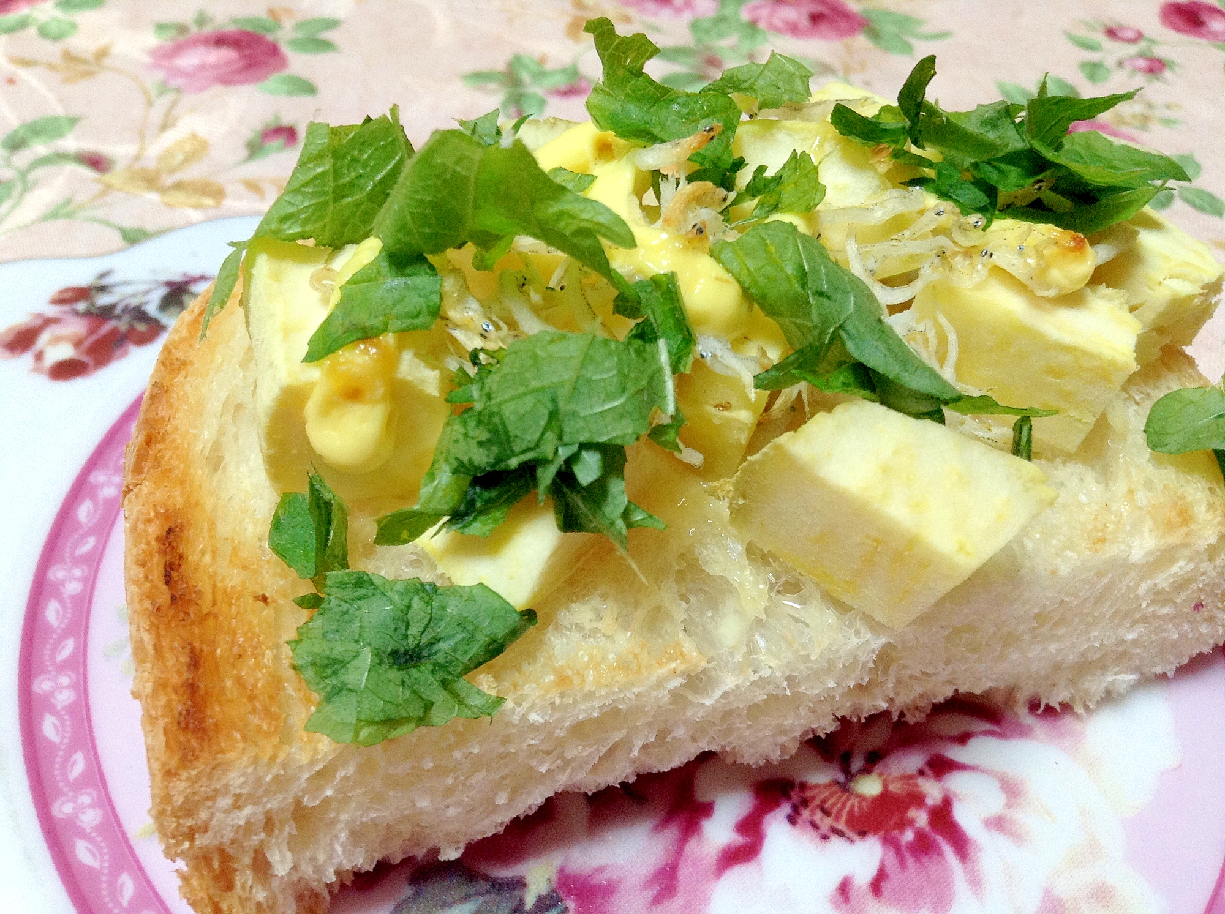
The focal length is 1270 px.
| longest extent of the yellow potato chunk near (883, 506) | 2.5 centimeters |
| the yellow potato chunk near (883, 506) width, estimated | 1.7 centimeters |
